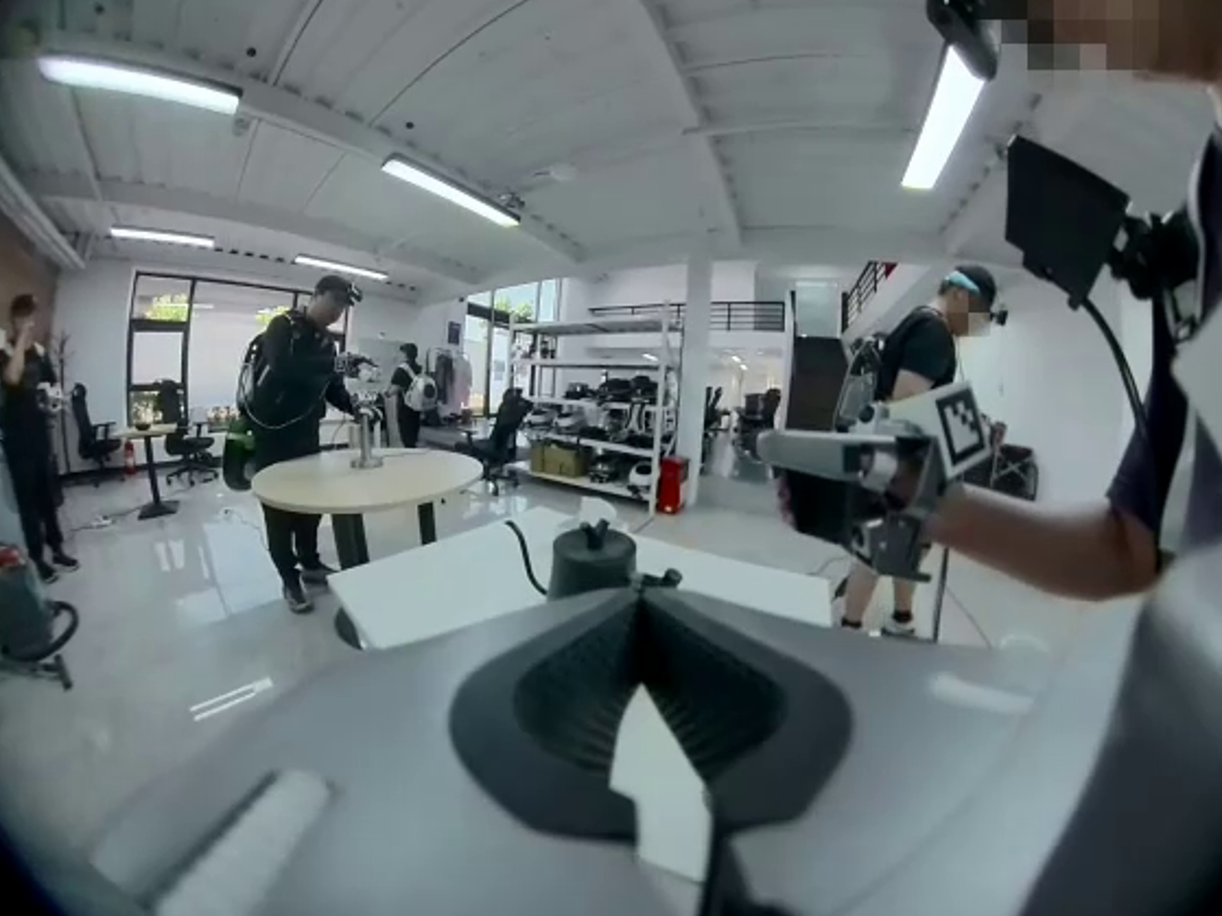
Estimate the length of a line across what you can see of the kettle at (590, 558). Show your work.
True size ~ 9.6 cm
Opposite edges: (552, 563), (634, 553)
Size in the image = sqrt((634 - 552)**2 + (563 - 553)**2) = 83 px
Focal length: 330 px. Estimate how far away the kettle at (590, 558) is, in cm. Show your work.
Depth = focal length * true size / size in the image = 330 * 9.6 / 83 = 38.2 cm
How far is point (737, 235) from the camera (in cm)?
269.5
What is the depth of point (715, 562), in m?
0.703
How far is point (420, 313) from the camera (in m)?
4.973
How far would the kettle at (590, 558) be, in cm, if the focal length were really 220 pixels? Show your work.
Depth = focal length * true size / size in the image = 220 * 9.6 / 83 = 25.4 cm
